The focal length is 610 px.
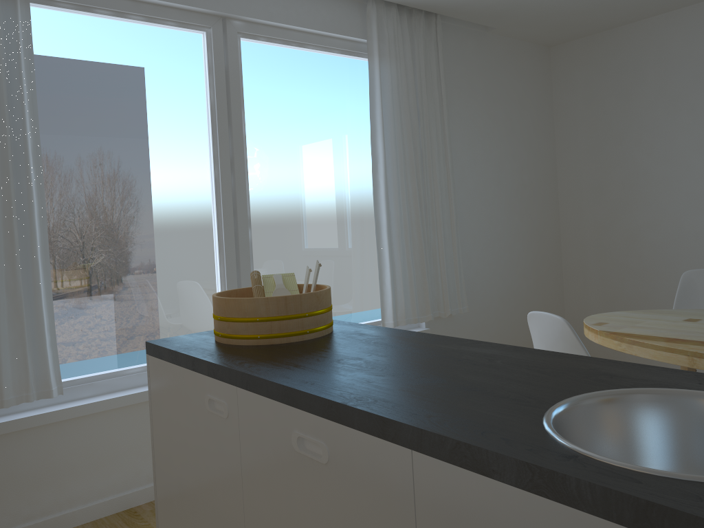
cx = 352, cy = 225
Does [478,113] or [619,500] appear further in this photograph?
[478,113]

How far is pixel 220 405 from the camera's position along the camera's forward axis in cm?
157

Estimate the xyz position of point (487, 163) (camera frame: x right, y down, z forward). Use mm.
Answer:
(1030, -470, 4641)

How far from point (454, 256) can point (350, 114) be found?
1.24 meters

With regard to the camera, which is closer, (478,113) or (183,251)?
(183,251)

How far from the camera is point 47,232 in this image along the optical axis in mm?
2680

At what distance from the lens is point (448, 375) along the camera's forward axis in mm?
1301

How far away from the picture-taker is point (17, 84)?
2598mm

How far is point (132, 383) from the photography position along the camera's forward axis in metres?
2.97

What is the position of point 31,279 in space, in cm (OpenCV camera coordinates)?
(-136, 23, 259)

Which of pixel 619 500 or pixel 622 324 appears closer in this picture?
pixel 619 500

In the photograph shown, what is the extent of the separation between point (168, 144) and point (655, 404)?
8.73ft

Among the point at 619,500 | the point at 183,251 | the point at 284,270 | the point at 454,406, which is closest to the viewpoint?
the point at 619,500

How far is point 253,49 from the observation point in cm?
350

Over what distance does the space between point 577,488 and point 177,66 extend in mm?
2964

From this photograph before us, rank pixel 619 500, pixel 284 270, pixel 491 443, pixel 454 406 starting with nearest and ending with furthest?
pixel 619 500 < pixel 491 443 < pixel 454 406 < pixel 284 270

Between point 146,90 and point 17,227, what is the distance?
37.1 inches

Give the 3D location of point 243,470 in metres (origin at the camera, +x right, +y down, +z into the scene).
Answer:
(-0.26, 0.59, 1.46)

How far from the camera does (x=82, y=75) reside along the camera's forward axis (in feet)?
9.54

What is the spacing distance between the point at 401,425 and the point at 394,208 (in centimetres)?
294

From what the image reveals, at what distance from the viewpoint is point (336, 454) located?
1.16 m

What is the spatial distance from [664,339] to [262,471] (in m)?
1.92

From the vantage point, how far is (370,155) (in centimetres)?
403
